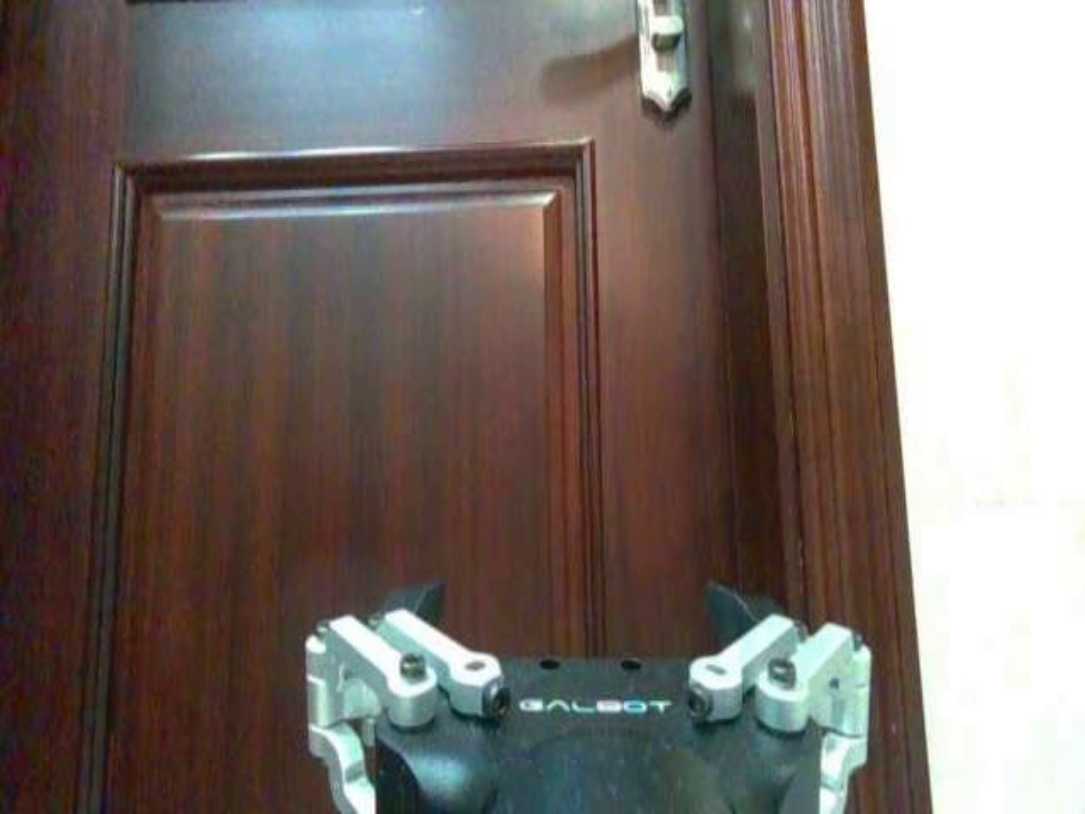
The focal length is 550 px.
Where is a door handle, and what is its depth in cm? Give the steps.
Pixel: (656, 83)
Edges: (640, 58), (688, 56)
Apparent size = sqrt((688 - 640)**2 + (58 - 56)**2) = 48 px
Actual size ~ 4.3 cm
Distance = focal length * actual size / apparent size = 550 * 4.3 / 48 = 49.3 cm
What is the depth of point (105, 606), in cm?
46.5
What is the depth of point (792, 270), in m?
0.403
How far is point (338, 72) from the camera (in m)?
0.516
